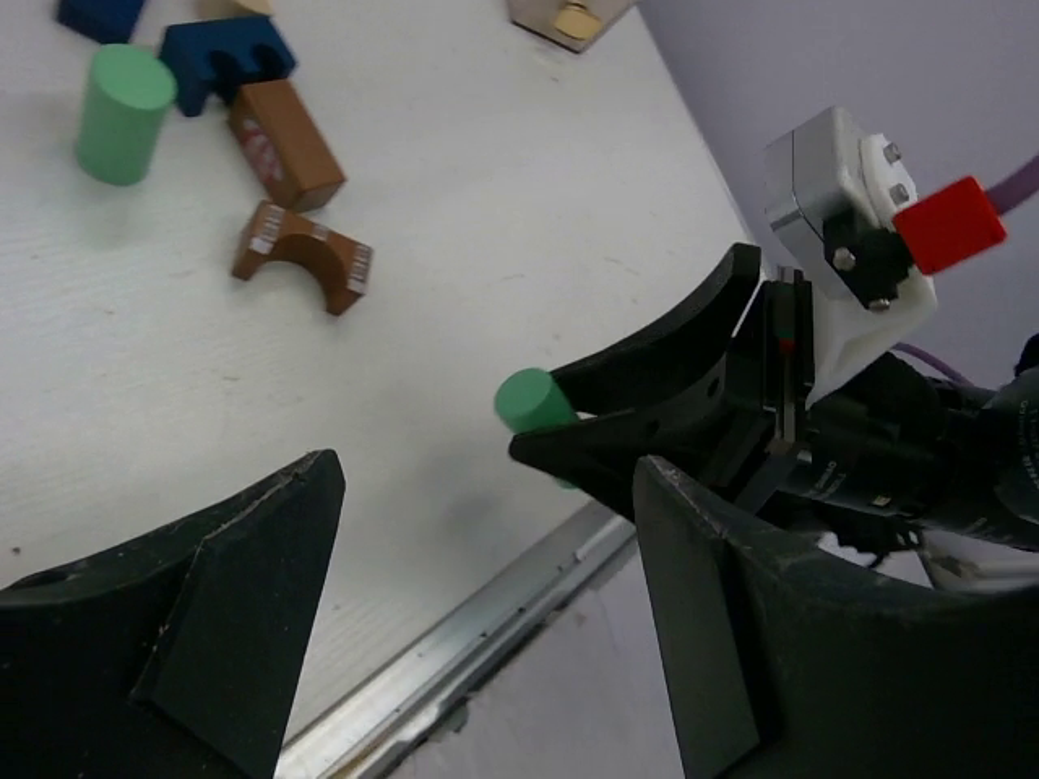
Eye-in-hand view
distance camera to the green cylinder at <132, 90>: 25.7 cm.
